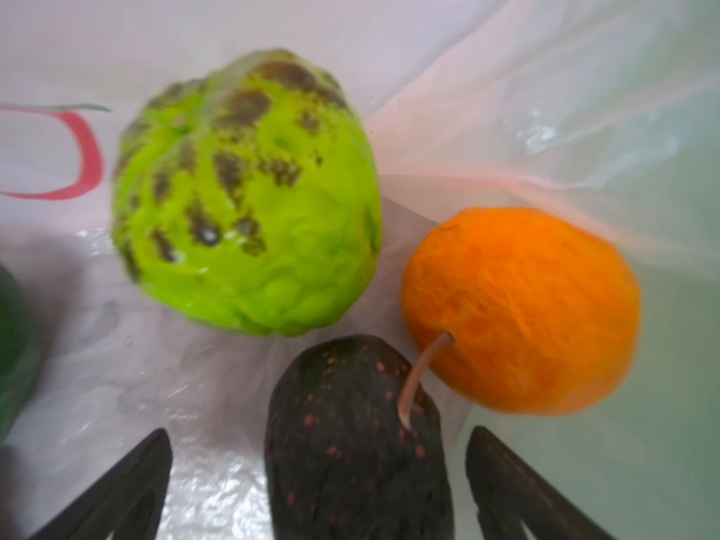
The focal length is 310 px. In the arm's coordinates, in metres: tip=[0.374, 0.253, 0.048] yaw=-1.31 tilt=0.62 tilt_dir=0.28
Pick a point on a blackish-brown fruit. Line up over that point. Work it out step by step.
Blackish-brown fruit: at (352, 470)
Where the gripper would land: (316, 443)
Error right in the picture ≈ 0.008 m
Error up in the picture ≈ 0.003 m
Picture right, in the arm's axes = (cos(yaw), sin(yaw)) = (cos(-1.31), sin(-1.31)) = (0.258, -0.966)
Picture up, in the arm's axes = (-sin(yaw), cos(yaw)) = (0.966, 0.258)
Move = error right · picture right + error up · picture up = 0.008 · (0.258, -0.966) + 0.003 · (0.966, 0.258) = (0.005, -0.007) m
New position = tip + move = (0.374, 0.253) + (0.005, -0.007) = (0.379, 0.246) m
Distance to move = √(0.005² + (-0.007)²) = 0.009 m
Already lined up (within 0.02 m)? 0.009 < 0.02, so yes
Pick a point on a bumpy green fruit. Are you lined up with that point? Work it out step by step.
Bumpy green fruit: at (250, 198)
Where the gripper would land: (316, 443)
Error right in the picture ≈ -0.013 m
Error up in the picture ≈ 0.057 m
Picture right, in the arm's axes = (cos(yaw), sin(yaw)) = (cos(-1.31), sin(-1.31)) = (0.258, -0.966)
Picture up, in the arm's axes = (-sin(yaw), cos(yaw)) = (0.966, 0.258)
Move = error right · picture right + error up · picture up = -0.013 · (0.258, -0.966) + 0.057 · (0.966, 0.258) = (0.052, 0.027) m
New position = tip + move = (0.374, 0.253) + (0.052, 0.027) = (0.426, 0.280) m
Distance to move = √(0.052² + 0.027²) = 0.059 m
Lined up (within 0.02 m)? 0.059 ≥ 0.02, so no
